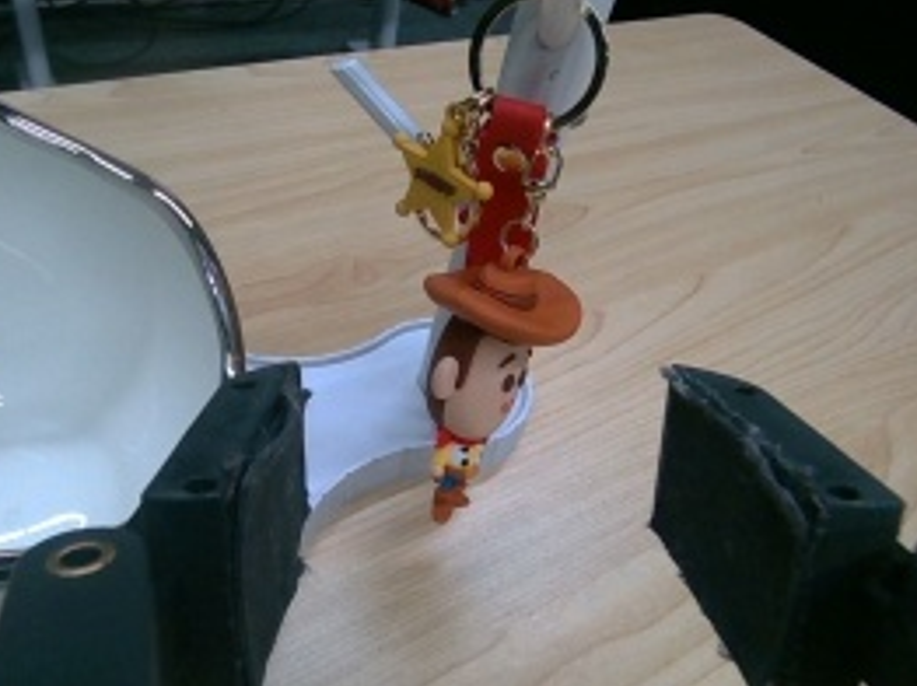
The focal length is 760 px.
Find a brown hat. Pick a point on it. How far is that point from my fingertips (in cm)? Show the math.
Where the fingertips would meet: pixel (474, 432), depth: about 11.4 cm
Brown hat: pixel (505, 295), depth: about 17.9 cm
Ahead = object depth - fingertip depth = 17.9 - 11.4 = 6.5 cm
Right of the fingertips: about 1.3 cm
Down from the fingertips: about -2.8 cm
Distance = sqrt(ahead^2 + right^2 + down^2) = sqrt(6.5^2 + 1.3^2 + (-2.8)^2) = 7.2 cm
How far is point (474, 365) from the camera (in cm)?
18.2
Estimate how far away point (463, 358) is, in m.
0.18
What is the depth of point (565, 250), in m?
0.34
